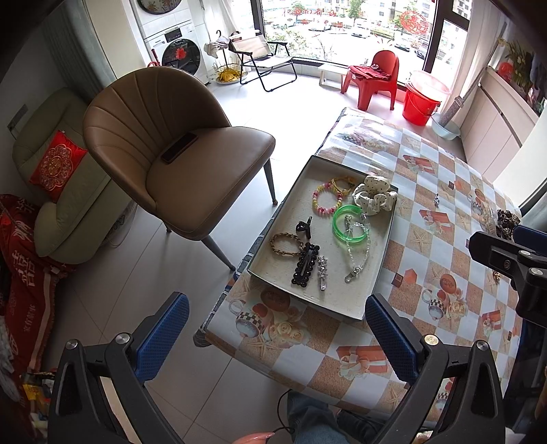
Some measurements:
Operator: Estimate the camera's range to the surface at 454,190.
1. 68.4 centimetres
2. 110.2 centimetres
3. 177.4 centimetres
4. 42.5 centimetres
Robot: 4.
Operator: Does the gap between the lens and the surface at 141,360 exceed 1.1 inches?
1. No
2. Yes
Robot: 2.
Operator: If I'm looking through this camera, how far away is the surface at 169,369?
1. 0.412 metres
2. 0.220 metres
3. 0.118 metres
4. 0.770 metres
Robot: 4.
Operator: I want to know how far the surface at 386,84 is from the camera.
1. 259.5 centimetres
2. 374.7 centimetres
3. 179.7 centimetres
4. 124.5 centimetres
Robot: 4.
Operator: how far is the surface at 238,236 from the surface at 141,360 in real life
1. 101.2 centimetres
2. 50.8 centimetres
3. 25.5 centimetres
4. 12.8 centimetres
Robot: 1.
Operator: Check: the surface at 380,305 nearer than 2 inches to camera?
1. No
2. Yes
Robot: 1.
